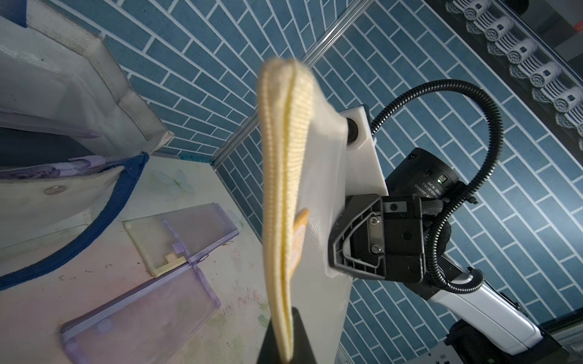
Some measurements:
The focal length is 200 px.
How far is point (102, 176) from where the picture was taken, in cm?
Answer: Looking through the camera, point (102, 176) is about 18.5cm away.
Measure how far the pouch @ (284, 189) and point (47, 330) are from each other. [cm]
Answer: The vector from the pouch @ (284, 189) to point (47, 330) has a length of 36.9cm.
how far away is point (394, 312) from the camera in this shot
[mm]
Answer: Point (394, 312) appears at a camera distance of 690mm.
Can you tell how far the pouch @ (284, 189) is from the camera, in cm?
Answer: Seen from the camera, the pouch @ (284, 189) lies at a depth of 5.9cm.
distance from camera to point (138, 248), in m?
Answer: The range from the camera to point (138, 248) is 0.378m.
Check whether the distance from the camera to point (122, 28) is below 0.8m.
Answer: yep
